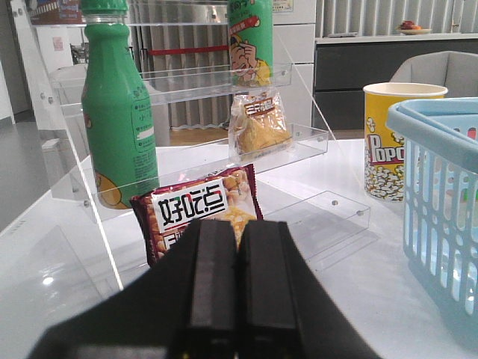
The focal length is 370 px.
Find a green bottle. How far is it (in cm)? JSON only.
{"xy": [116, 119], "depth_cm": 34.8}
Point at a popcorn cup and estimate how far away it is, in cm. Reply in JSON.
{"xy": [392, 141], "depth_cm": 56.4}
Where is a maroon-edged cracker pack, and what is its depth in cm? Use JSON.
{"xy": [202, 209], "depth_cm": 37.2}
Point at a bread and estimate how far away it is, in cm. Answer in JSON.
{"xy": [258, 127], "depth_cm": 48.4}
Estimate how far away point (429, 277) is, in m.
0.386
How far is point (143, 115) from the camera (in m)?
0.362
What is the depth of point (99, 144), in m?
0.358
